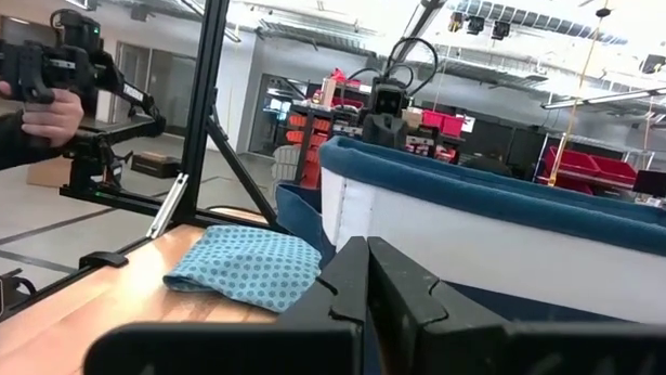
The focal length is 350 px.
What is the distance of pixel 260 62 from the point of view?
496.0 centimetres

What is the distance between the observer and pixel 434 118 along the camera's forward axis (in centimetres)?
216.4

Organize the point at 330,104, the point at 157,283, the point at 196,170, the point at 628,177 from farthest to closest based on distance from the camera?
the point at 628,177, the point at 330,104, the point at 196,170, the point at 157,283

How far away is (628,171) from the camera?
136.98 inches

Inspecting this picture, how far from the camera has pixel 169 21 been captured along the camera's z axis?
4.814 m

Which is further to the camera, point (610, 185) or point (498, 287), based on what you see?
point (610, 185)

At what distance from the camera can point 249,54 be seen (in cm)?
496.1

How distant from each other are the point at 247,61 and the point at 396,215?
5.307 meters

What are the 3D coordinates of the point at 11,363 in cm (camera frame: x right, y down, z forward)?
(-29.0, 15.9, 31.0)

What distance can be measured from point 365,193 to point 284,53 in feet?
17.061

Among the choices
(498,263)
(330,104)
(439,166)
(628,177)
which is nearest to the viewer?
(498,263)

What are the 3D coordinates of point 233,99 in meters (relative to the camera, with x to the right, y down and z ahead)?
(-1.428, -1.260, 5.004)

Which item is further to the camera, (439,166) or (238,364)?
(439,166)

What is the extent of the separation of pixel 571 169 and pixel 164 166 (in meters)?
4.153

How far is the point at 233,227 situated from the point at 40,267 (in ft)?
6.350

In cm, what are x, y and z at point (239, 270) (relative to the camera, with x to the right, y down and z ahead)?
(-13.2, 11.7, 49.3)

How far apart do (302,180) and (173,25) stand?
368.7 cm

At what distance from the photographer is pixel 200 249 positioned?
54.5cm

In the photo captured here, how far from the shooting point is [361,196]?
0.447 feet

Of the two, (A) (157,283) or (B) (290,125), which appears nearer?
(A) (157,283)

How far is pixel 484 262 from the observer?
131 millimetres

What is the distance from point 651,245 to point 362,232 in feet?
0.338

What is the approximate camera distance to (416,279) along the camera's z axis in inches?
2.91
